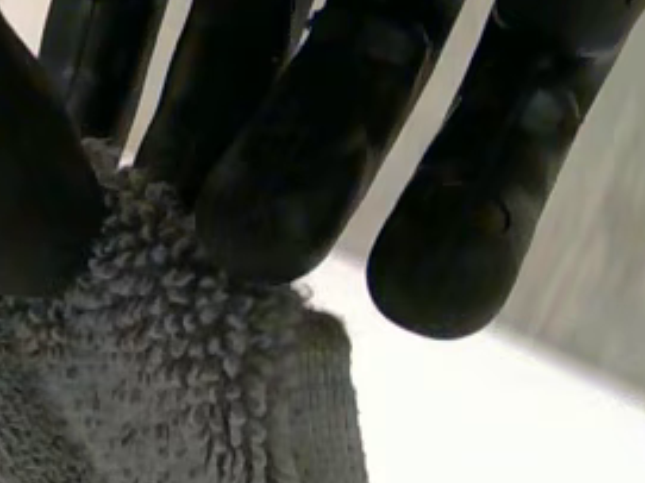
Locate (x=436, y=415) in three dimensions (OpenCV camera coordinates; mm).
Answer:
(65, 100, 552)

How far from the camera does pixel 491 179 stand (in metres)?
0.116

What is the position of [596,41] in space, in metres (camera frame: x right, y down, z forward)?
(0.031, -0.023, 0.119)

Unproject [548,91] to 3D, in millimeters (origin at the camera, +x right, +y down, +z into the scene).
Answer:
(26, -17, 119)

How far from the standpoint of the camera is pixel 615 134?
2.242ft

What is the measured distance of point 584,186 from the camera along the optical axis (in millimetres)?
697

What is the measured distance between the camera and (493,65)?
0.398 feet

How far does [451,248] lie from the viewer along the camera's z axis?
0.114m

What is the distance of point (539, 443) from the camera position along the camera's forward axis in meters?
0.552

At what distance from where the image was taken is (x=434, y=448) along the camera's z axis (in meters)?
0.508

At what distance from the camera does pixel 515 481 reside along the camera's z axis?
0.496m

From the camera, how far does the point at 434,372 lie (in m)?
0.611
